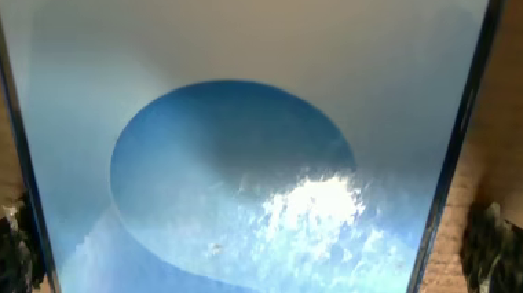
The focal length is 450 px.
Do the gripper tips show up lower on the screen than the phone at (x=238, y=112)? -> Yes.
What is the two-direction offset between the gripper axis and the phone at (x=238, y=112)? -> 0.002 meters to the left and 0.038 meters up, roughly.
